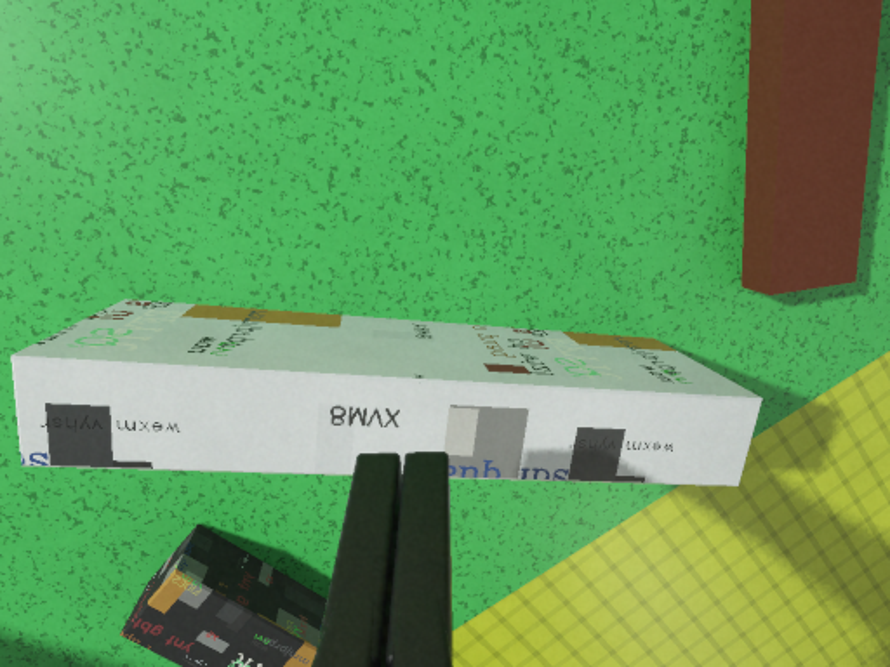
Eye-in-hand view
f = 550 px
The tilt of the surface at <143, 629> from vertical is 89 deg.
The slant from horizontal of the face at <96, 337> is 90 deg.
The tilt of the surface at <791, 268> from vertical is 90 deg.
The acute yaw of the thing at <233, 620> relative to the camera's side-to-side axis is 41 deg.
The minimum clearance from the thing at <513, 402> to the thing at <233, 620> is 2 inches.
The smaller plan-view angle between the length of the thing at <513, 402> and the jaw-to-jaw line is 8 deg.
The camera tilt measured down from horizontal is 73 deg.
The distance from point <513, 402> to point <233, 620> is 5 inches.
